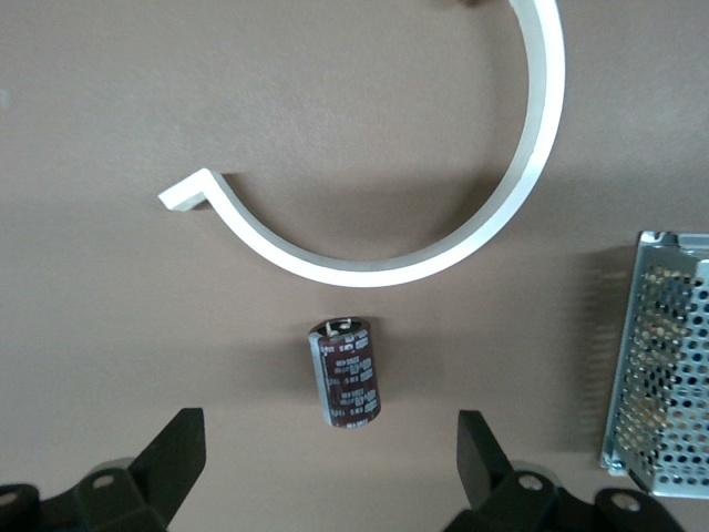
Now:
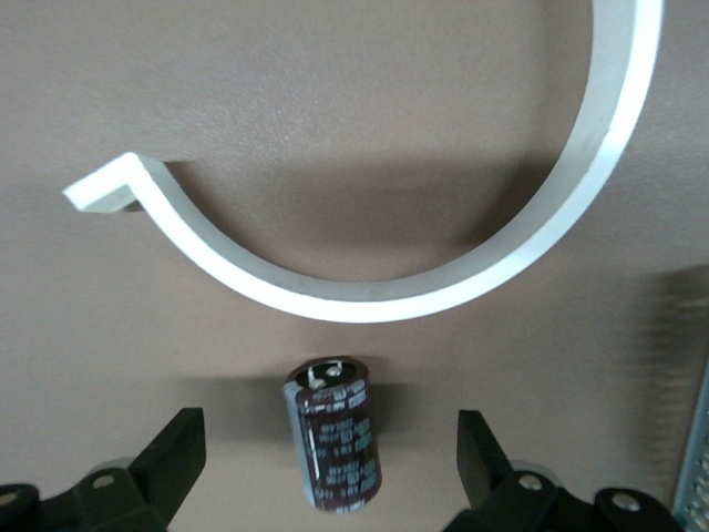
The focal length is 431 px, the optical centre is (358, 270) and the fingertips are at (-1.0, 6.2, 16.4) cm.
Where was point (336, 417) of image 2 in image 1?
[346, 354]
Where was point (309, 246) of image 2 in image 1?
[326, 234]
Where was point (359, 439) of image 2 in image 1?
[363, 372]
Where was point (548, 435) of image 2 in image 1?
[508, 378]
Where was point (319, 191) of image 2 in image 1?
[334, 194]
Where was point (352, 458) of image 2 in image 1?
[358, 386]
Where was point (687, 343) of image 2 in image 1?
[609, 305]
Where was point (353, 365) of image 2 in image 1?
[359, 322]
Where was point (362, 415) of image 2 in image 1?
[366, 355]
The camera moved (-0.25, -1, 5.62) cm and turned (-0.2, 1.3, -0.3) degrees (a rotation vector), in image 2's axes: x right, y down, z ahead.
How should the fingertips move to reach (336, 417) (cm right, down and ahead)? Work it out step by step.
Match in image 1: (346, 354)
Lens distortion: small
Corrected for the turn = (346, 354) rotated by (0.2, -1.3, 0.3) degrees = (336, 352)
Shift in y = 352 - 417 = -65 px
Pixels from centre = 352 - 270 = 82 px
Depth = (focal length * move down - pixels from centre * move ahead) / shift = (431 * (-1) - 82 * 5.62) / (-65) = (-431 - 460.84) / (-65) = -891.84 / (-65) = 13.7 cm
Right of the camera = (x - centre x) * depth / focal length = (336 - 358) * 13.7 / 431 = -0.7 cm
Down from the camera = (y - centre y) * depth / focal length = (417 - 270) * 13.7 / 431 = 4.7 cm
Offset = (right, down, depth) - fingertips = (-0.7, 4.7, 13.7) - (-1.0, 6.2, 16.4) = (0.3, -1.5, -2.7) cm
Between the fingers? maybe
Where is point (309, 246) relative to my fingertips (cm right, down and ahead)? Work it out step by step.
Match in image 1: (326, 234)
Lens distortion: small
Corrected for the turn = (326, 234) rotated by (0.2, -1.3, 0.3) degrees = (316, 232)
Shift in y = 232 - 246 = -14 px
Pixels from centre = 232 - 270 = -38 px
Depth = (focal length * move down - pixels from centre * move ahead) / shift = (431 * (-1) - (-38) * 5.62) / (-14) = (-431 - (-213.56)) / (-14) = -217.44 / (-14) = 15.5 cm
Right of the camera = (x - centre x) * depth / focal length = (309 - 358) * 15.5 / 431 = -1.8 cm
Down from the camera = (y - centre y) * depth / focal length = (246 - 270) * 15.5 / 431 = -0.9 cm
Offset = (right, down, depth) - fingertips = (-1.8, -0.9, 15.5) - (-1.0, 6.2, 16.4) = (-0.8, -7.1, -0.9) cm
Between the fingers? no
